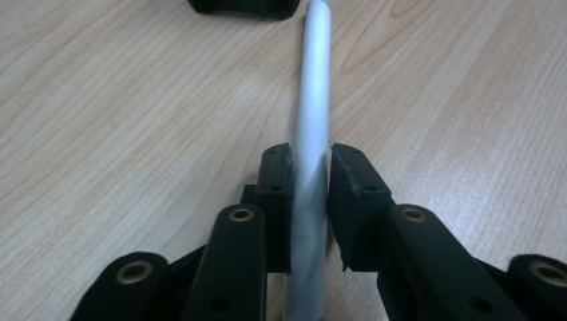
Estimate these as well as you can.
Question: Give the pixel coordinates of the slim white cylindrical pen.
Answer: (313,113)

